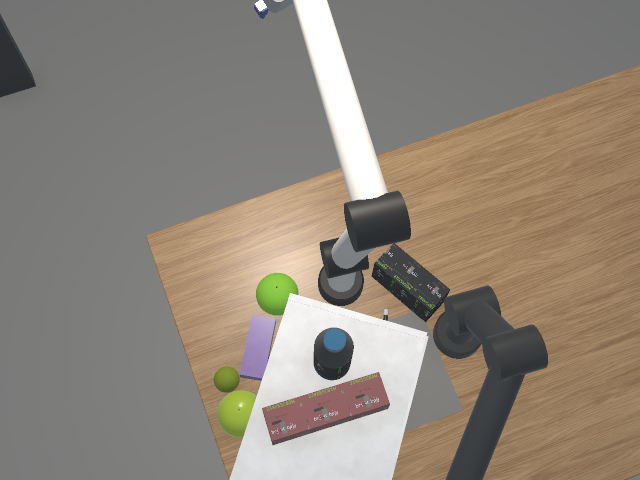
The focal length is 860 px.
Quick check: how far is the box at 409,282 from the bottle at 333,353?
0.46 m.

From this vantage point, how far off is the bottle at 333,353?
1.17 m.

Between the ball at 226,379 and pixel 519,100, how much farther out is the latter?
1.16 m.

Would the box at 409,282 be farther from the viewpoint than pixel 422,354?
Yes.

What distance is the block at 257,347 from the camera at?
1.60 m.

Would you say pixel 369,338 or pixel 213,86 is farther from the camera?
Pixel 213,86.

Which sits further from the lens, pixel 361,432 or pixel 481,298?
Pixel 481,298.

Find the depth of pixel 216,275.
1.68 m.

